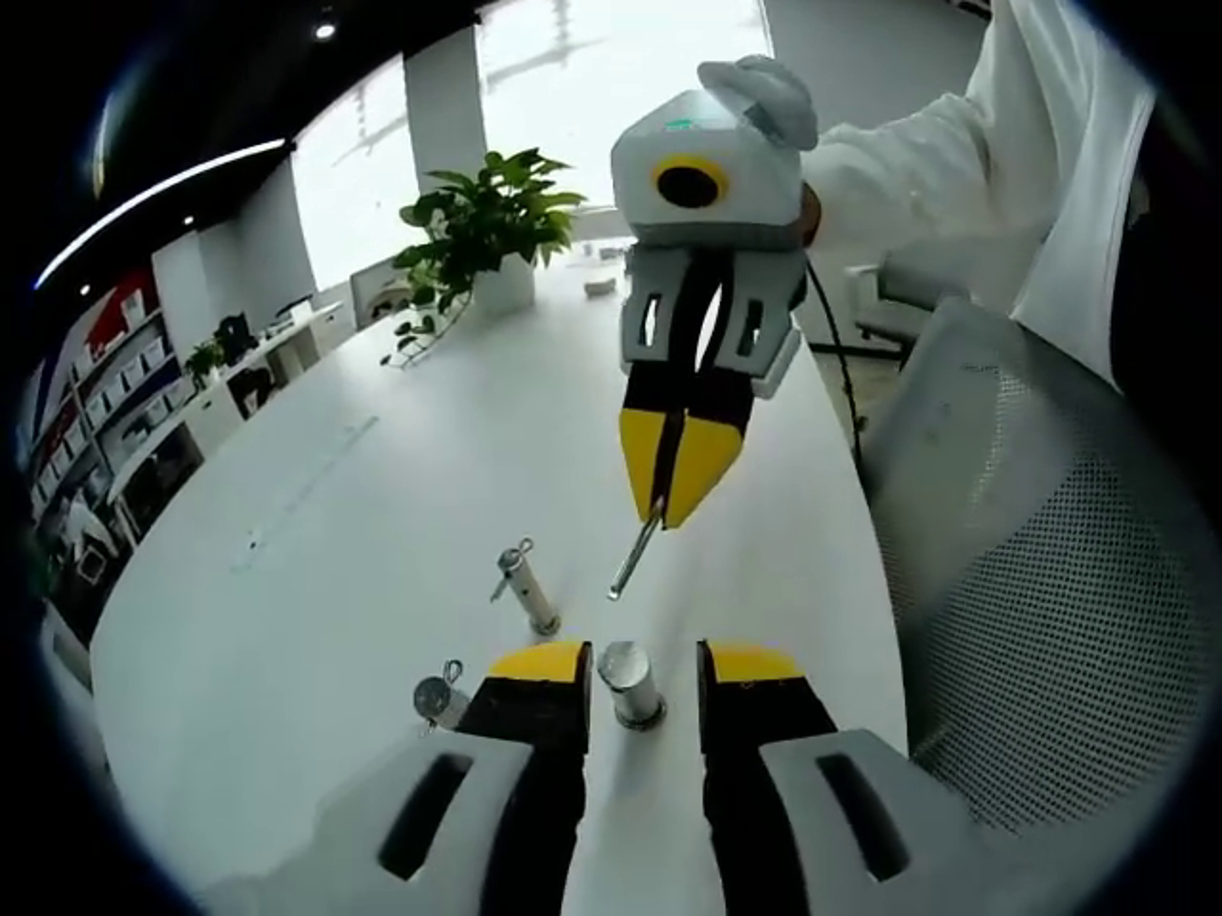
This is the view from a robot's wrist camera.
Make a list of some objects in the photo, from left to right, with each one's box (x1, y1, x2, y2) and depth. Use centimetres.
green potted plant: [382, 149, 584, 349]; 63.8 cm
metal cylinder pin: [412, 660, 470, 731]; 12.6 cm
metal cylinder pin: [491, 538, 561, 635]; 18.2 cm
metal cylinder pin: [598, 641, 666, 731]; 13.6 cm

